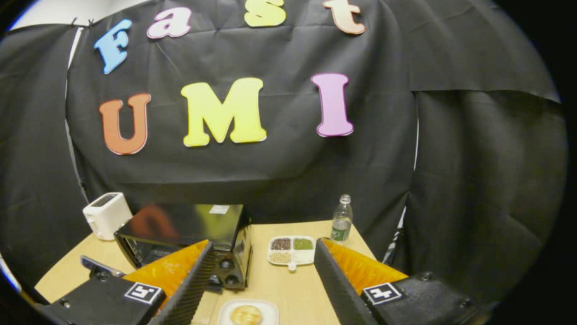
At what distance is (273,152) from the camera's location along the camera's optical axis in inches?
32.13

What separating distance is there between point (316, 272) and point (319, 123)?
0.628 meters

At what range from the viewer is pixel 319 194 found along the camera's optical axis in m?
0.876

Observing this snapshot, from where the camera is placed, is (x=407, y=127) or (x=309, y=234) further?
(x=407, y=127)

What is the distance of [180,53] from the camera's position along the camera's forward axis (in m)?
0.691

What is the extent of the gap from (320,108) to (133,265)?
0.931 metres

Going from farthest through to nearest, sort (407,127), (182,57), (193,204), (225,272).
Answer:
(407,127) → (182,57) → (193,204) → (225,272)

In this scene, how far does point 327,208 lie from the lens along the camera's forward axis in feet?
2.932

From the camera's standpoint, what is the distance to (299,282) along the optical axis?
0.479 metres

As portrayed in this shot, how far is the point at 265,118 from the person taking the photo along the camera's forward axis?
0.806m

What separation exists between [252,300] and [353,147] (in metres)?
0.759

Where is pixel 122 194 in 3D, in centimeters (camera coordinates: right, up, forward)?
(-70.8, -16.3, 64.4)

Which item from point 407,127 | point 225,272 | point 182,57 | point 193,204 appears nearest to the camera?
point 225,272

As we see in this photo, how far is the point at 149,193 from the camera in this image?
74.1cm

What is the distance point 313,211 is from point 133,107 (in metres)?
0.990

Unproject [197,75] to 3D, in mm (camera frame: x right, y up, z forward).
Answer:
(-380, 430, 736)

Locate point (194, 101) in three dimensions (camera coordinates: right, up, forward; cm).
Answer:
(-38.7, 29.3, 75.0)

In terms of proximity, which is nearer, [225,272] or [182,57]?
[225,272]

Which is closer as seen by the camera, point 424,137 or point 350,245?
point 350,245

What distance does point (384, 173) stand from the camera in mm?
898

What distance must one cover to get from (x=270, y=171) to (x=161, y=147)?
48.8 cm

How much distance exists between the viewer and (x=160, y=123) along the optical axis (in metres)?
0.725

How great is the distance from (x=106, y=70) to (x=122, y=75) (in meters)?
0.135
